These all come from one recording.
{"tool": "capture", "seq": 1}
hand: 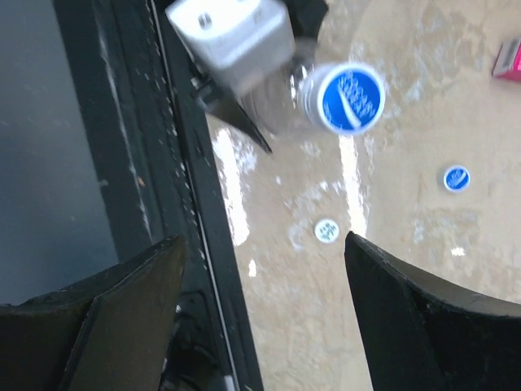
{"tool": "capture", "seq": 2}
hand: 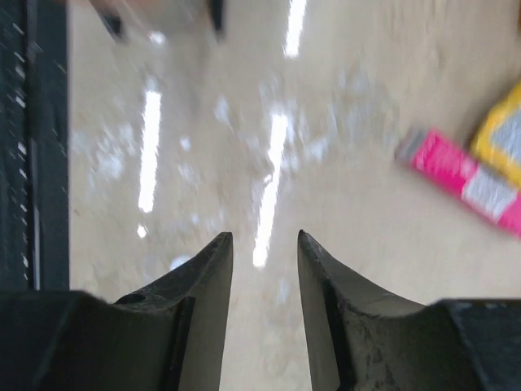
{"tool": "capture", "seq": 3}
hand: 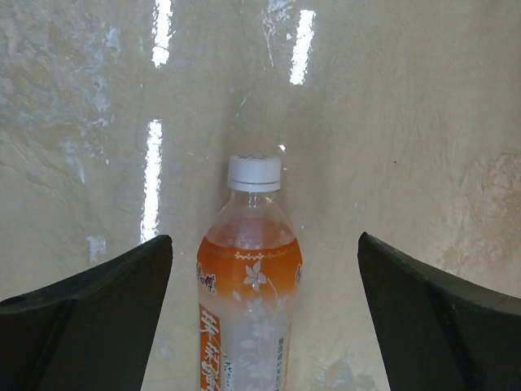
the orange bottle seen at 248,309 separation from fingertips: 0.048 metres.
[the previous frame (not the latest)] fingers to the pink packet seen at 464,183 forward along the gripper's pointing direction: 0.132 metres.
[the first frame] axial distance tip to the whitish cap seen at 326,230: 0.136 metres.
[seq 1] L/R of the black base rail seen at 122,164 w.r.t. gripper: Left.
